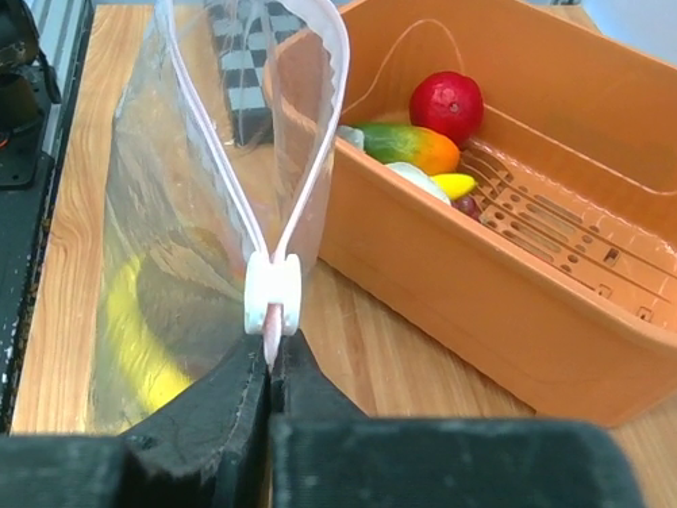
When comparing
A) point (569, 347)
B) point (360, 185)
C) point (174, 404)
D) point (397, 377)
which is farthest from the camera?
point (397, 377)

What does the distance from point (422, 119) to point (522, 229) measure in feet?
0.467

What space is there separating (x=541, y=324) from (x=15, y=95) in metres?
0.524

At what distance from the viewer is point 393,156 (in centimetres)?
53.0

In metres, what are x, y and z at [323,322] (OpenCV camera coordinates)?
(-0.013, 0.058, 0.493)

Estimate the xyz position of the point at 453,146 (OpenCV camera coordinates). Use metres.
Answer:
(0.105, -0.099, 0.547)

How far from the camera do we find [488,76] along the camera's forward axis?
0.587 m

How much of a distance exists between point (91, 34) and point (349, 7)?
0.406 metres

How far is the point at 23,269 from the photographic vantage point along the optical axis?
490 millimetres

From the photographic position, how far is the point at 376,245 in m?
0.434

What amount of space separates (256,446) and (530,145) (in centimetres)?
56.9

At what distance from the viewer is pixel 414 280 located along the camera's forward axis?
432 millimetres

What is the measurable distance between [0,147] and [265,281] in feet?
1.834

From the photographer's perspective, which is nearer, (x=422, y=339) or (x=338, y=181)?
(x=338, y=181)

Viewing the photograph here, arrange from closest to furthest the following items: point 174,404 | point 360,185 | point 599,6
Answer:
point 174,404 < point 360,185 < point 599,6

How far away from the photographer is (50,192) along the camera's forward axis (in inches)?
21.86

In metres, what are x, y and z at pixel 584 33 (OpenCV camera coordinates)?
(0.210, -0.189, 0.513)

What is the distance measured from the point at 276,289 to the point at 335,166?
279 mm

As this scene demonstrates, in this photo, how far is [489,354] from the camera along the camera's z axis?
0.432 m

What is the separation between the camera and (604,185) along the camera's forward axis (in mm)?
574

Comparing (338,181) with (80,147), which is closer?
(338,181)

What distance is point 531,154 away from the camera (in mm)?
603

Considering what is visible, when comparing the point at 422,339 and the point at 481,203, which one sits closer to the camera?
the point at 422,339
